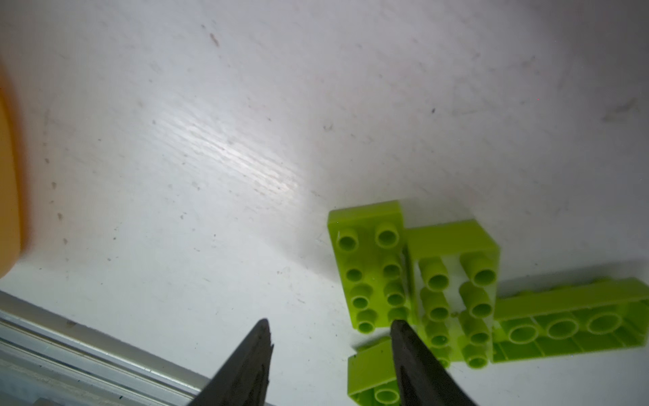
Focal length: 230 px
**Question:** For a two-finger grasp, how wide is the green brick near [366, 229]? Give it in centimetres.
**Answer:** 2.9 centimeters

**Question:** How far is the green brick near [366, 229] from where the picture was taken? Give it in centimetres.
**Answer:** 9.7 centimeters

